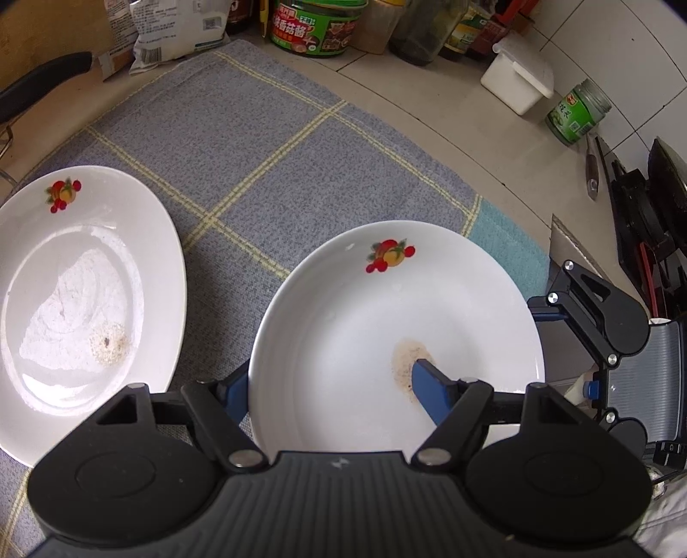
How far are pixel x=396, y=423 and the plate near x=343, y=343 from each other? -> 5.2 centimetres.
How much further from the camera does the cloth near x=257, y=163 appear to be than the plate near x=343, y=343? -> 5.6 centimetres.
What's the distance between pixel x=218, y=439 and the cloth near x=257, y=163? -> 20.1 centimetres.
